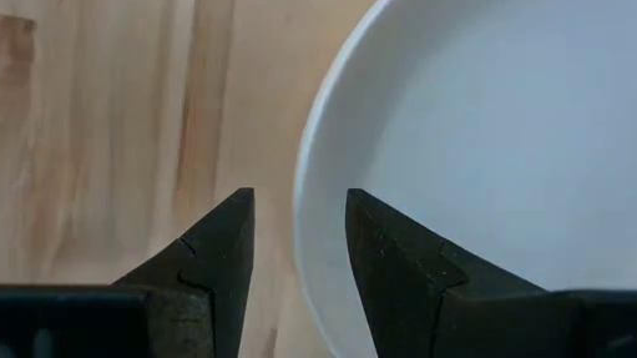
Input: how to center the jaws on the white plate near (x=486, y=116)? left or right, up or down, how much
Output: right: 0.070 meters; up: 0.012 meters
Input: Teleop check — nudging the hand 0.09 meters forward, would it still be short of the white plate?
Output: no
